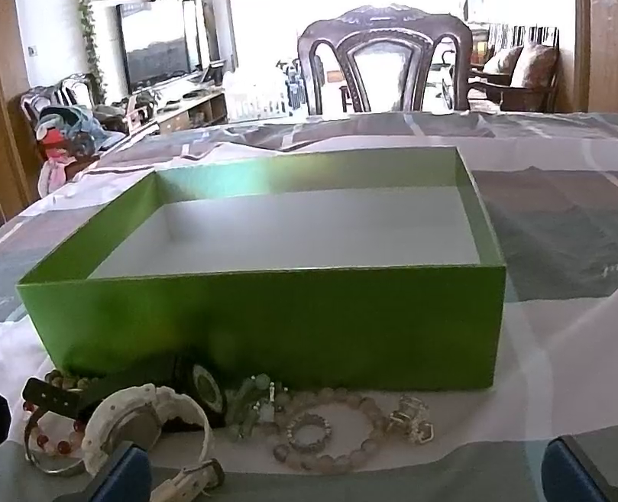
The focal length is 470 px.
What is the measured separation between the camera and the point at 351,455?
205 mm

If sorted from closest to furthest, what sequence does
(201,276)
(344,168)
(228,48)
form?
(201,276)
(344,168)
(228,48)

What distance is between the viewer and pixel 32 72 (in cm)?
299.9

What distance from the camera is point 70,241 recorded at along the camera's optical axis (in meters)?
0.307

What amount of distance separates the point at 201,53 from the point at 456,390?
5.904 m

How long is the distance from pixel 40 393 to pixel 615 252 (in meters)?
0.430

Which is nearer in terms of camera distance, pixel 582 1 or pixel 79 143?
pixel 582 1

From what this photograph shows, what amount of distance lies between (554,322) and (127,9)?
4889 mm

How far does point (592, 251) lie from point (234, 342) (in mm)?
298

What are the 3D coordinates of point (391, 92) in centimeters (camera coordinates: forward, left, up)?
(117.3, -20.7, 42.0)

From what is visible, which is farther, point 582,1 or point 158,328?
point 582,1

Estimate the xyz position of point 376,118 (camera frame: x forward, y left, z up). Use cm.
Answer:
(85.2, -12.3, 25.1)

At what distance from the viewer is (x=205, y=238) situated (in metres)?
0.438

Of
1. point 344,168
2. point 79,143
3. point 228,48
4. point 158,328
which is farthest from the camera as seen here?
point 228,48

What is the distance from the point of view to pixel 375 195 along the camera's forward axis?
1.311 feet

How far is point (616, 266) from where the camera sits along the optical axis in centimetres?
31.8

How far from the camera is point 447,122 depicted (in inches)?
30.50

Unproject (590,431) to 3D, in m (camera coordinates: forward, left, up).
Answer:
(0.190, -0.139, -0.086)

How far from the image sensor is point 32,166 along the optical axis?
3019 millimetres

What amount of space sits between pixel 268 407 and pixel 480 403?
0.360 ft

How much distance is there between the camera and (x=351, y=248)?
0.379 meters

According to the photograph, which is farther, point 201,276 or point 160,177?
point 160,177

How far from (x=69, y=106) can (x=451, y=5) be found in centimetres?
451.7
